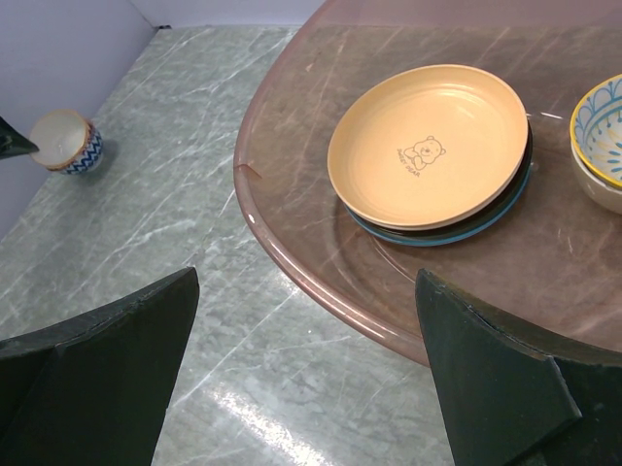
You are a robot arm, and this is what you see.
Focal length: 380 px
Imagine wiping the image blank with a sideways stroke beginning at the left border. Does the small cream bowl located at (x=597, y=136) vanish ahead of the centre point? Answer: No
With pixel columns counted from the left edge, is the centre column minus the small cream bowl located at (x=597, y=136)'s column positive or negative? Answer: Negative
